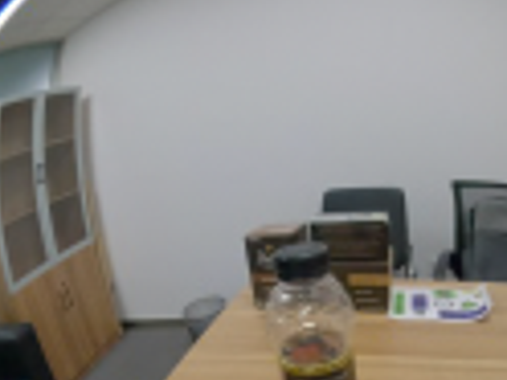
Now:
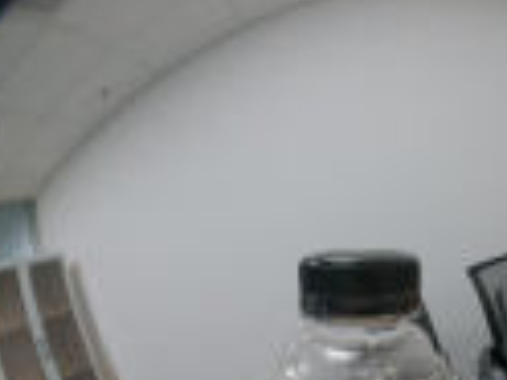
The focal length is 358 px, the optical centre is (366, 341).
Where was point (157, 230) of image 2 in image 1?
[179, 76]
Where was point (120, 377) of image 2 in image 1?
[102, 207]
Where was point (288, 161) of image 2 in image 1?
[324, 44]
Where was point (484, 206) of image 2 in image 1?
[487, 137]
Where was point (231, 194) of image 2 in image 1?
[260, 58]
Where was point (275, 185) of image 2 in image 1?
[305, 61]
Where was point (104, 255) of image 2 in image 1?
[120, 92]
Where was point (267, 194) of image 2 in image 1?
[295, 66]
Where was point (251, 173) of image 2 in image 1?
[286, 45]
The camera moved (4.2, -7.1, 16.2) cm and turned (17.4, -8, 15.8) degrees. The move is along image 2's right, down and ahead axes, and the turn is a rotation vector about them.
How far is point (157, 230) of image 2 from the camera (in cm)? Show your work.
Same point in image 1: (179, 76)
Lens distortion: too large to triangulate
Depth ~ 166.7 cm
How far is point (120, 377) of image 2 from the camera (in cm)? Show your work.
Same point in image 1: (102, 207)
Lens distortion: too large to triangulate
Depth ~ 193.7 cm
